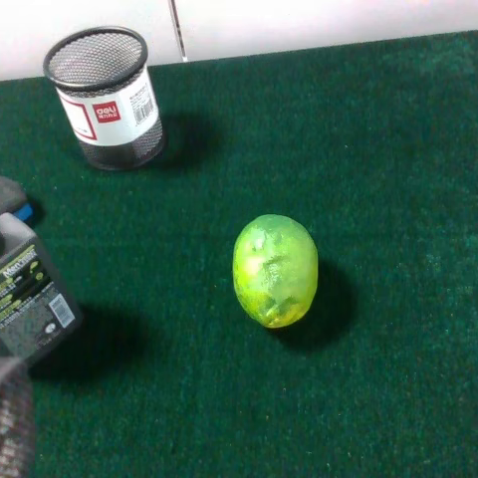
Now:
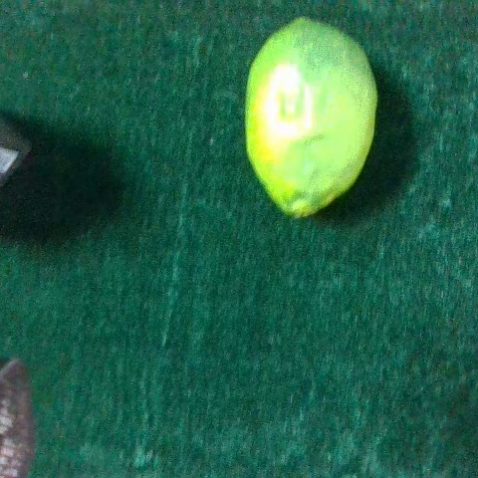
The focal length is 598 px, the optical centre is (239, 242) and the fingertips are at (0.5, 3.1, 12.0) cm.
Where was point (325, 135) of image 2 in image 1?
[281, 258]
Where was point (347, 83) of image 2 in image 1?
[293, 233]
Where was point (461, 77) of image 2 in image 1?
[379, 260]
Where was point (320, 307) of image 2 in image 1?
[298, 411]
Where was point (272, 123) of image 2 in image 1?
[247, 258]
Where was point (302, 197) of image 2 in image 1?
[271, 304]
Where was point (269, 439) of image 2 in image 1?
out of view
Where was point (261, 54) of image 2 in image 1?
[241, 233]
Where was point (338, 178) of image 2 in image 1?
[295, 289]
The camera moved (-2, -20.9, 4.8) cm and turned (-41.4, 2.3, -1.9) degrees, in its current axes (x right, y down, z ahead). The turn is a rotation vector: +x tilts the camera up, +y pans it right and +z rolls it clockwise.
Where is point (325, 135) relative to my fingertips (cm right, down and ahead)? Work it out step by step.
Same point in image 1: (281, 258)
Lens distortion: small
Without the rotation = (281, 258) rotated by (41.4, -2.3, 1.9) degrees = (273, -255)
Shift in y = -255 − 135 = -390 px
Pixels from centre = -255 − 242 = -497 px
Depth = (focal length × move down − pixels from centre × move ahead) / shift = (598 × (-20.9) − (-497) × 4.8) / (-390) = (-12498.2 − (-2385.6)) / (-390) = -10112.6 / (-390) = 25.9 cm
Right of the camera = (x − centre x) × depth / focal length = (325 − 239) × 25.9 / 598 = 3.7 cm
Down from the camera = (y − centre y) × depth / focal length = (135 − 242) × 25.9 / 598 = -4.6 cm
Offset = (right, down, depth) − fingertips = (3.7, -4.6, 25.9) − (0.5, 3.1, 12.0) = (3.2, -7.7, 13.9) cm
Between the fingers? no
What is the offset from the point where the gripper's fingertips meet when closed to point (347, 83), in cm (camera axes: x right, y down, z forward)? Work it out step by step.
Same point in image 1: (293, 233)
Lens distortion: small
Without the rotation = (293, 233) rotated by (41.4, -2.3, 1.9) degrees = (292, -298)
Shift in y = -298 − 83 = -381 px
Pixels from centre = -298 − 242 = -540 px
Depth = (focal length × move down − pixels from centre × move ahead) / shift = (598 × (-20.9) − (-540) × 4.8) / (-381) = (-12498.2 − (-2592)) / (-381) = -9906.2 / (-381) = 26.0 cm
Right of the camera = (x − centre x) × depth / focal length = (347 − 239) × 26.0 / 598 = 4.7 cm
Down from the camera = (y − centre y) × depth / focal length = (83 − 242) × 26.0 / 598 = -6.9 cm
Offset = (right, down, depth) − fingertips = (4.7, -6.9, 26.0) − (0.5, 3.1, 12.0) = (4.2, -10.0, 14.0) cm
Between the fingers? no
